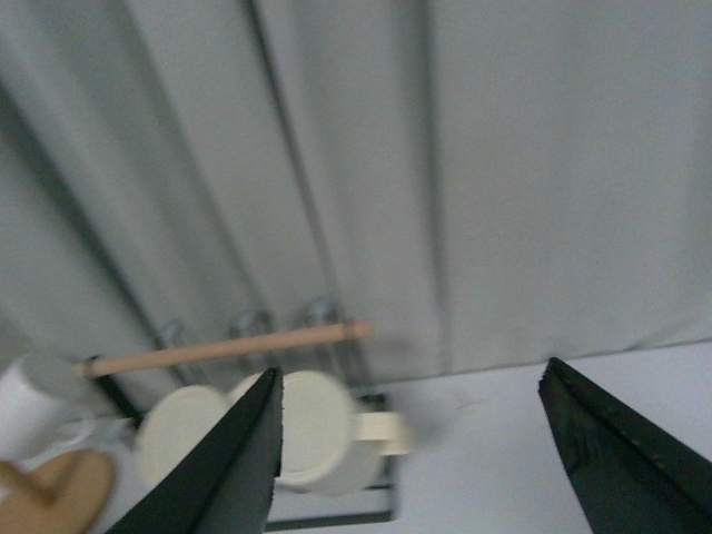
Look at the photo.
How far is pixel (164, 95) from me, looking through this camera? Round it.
30 cm
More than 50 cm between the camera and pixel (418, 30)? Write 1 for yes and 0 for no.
0
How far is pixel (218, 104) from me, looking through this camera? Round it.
29 cm
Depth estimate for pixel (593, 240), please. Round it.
36 cm
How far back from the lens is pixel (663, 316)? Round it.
43 cm
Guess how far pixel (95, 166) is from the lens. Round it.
32 cm
